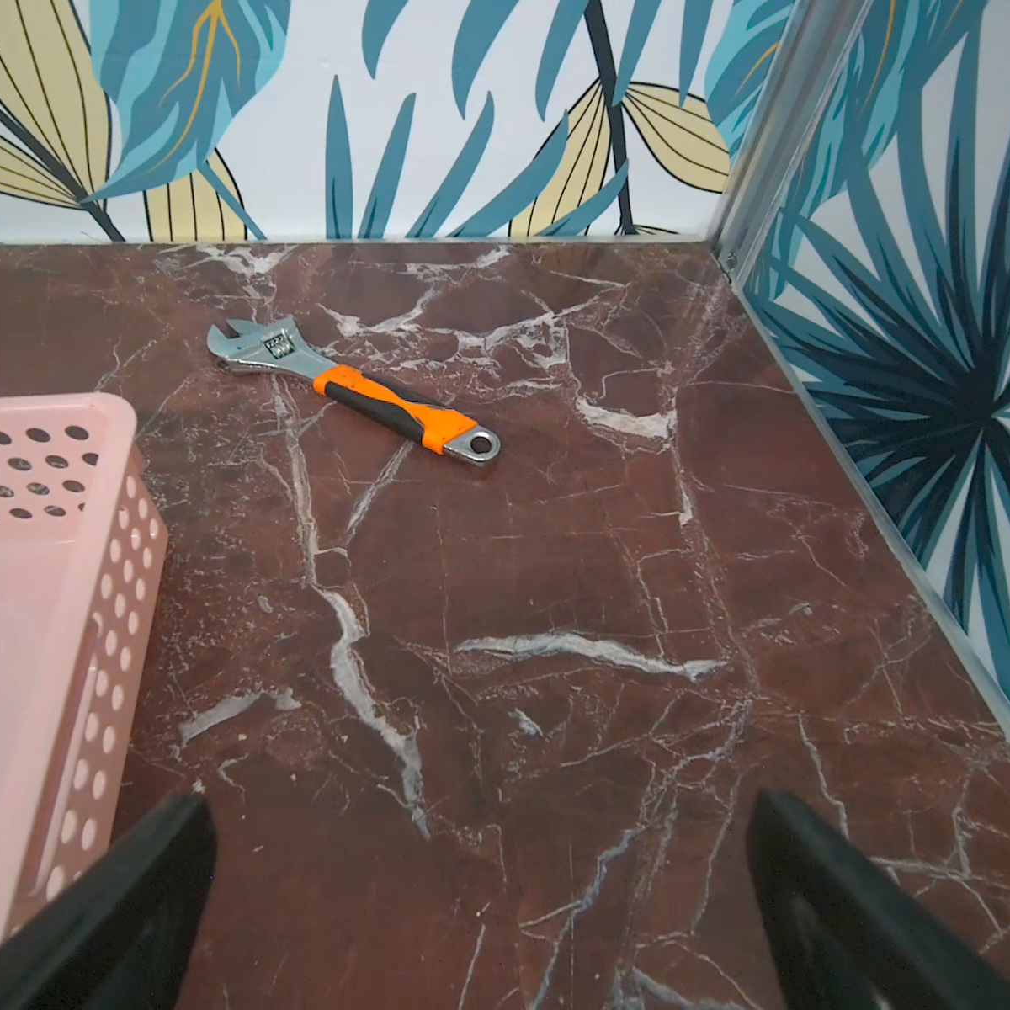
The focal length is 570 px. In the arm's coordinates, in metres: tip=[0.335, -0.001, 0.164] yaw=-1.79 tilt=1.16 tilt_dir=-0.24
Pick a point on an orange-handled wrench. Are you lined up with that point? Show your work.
Orange-handled wrench: at (265, 348)
Where the gripper would land, going straight down: (451, 921)
Error right in the image: about -0.132 m
Error up in the image: about 0.275 m
Image right, in the arm's axes = (cos(yaw), sin(yaw)) = (cos(-1.79), sin(-1.79)) = (-0.217, -0.976)
Image up, in the arm's axes = (-sin(yaw), cos(yaw)) = (0.976, -0.217)
Move = error right * image right + error up * image up = -0.132 * (-0.217, -0.976) + 0.275 * (0.976, -0.217) = (0.297, 0.069) m
Goal = tip + move = (0.335, -0.001) + (0.297, 0.069) = (0.632, 0.068) m
Distance to move = sqrt(0.297^2 + 0.069^2) = 0.305 m
Lined up (within 0.02 m)? 0.305 >= 0.02, so no
